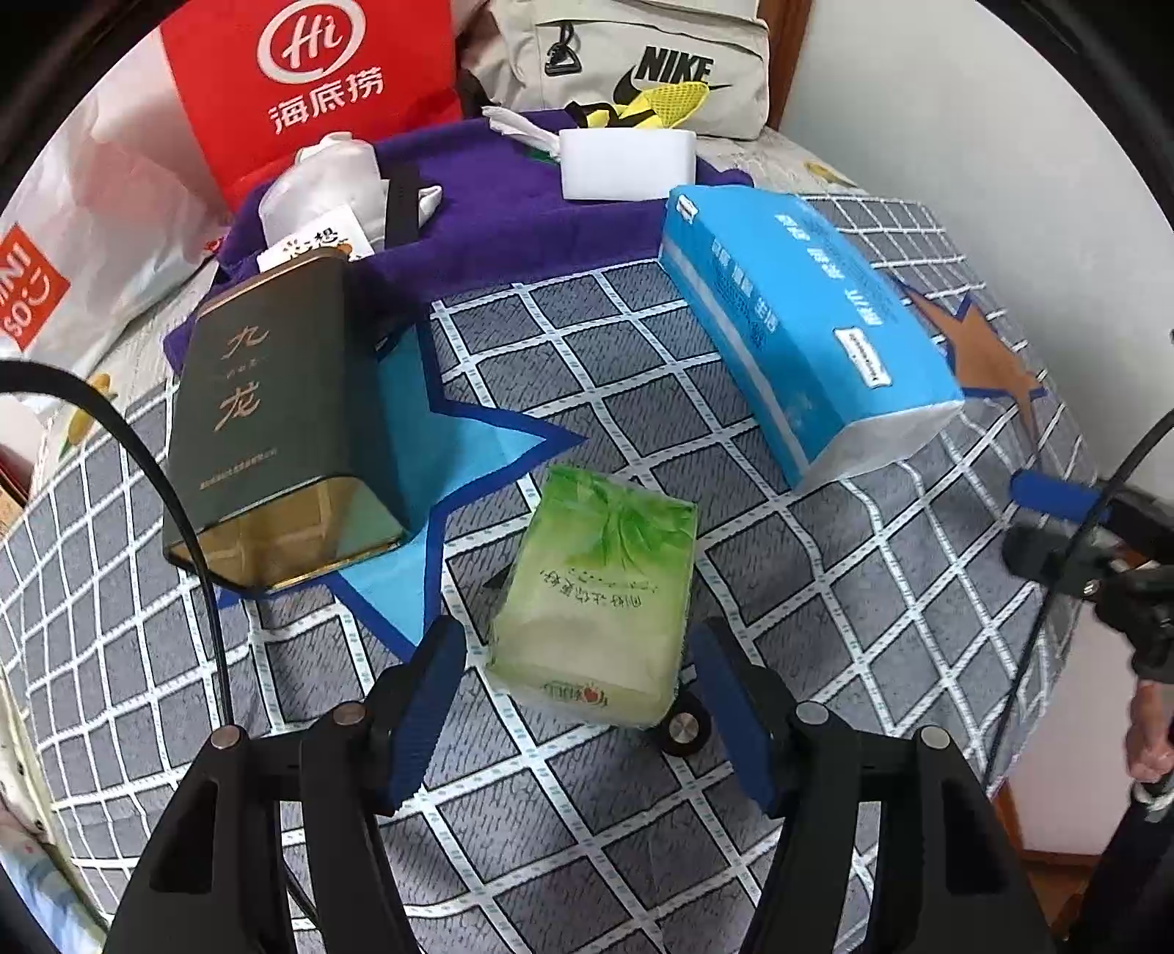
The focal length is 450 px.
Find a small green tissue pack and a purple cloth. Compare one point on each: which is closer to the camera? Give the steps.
Small green tissue pack: pixel (599, 595), depth ≈ 12.7 cm
Purple cloth: pixel (500, 221), depth ≈ 18.4 cm
Comparison: 12.7 < 18.4
Answer: small green tissue pack
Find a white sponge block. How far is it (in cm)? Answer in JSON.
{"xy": [628, 166], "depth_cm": 20.6}
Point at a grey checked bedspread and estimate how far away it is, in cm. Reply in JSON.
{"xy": [661, 368], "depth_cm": 19.9}
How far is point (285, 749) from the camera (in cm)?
6.3
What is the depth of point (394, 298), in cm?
19.0
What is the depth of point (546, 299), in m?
0.214
